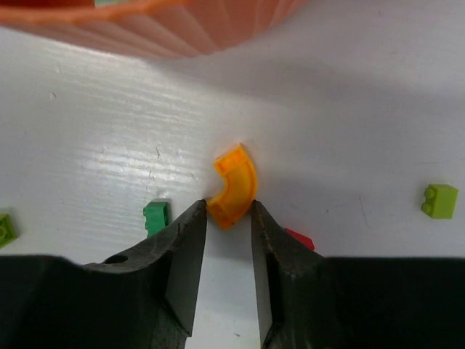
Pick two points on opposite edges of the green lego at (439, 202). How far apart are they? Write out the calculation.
Real span ~ 1.7 cm
Edge pixels: (436, 218), (443, 185)
Span in pixels = sqrt((443 - 436)**2 + (218 - 185)**2) = 34 px
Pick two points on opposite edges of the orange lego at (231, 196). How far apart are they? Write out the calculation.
Real span ~ 4.5 cm
Edge pixels: (226, 229), (240, 145)
Span in pixels = sqrt((240 - 226)**2 + (229 - 145)**2) = 85 px
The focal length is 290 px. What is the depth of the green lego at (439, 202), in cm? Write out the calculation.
Depth = focal length * real span / span in pixels = 290 * 1.7 / 34 = 14.5 cm
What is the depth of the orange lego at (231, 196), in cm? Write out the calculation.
Depth = focal length * real span / span in pixels = 290 * 4.5 / 85 = 15.4 cm
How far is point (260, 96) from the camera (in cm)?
13.5
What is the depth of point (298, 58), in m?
0.130
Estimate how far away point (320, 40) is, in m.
0.127
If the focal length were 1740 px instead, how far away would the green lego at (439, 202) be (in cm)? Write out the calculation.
Depth = focal length * real span / span in pixels = 1740 * 1.7 / 34 = 87.0 cm
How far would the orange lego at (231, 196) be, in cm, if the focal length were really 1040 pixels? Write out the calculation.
Depth = focal length * real span / span in pixels = 1040 * 4.5 / 85 = 55.1 cm
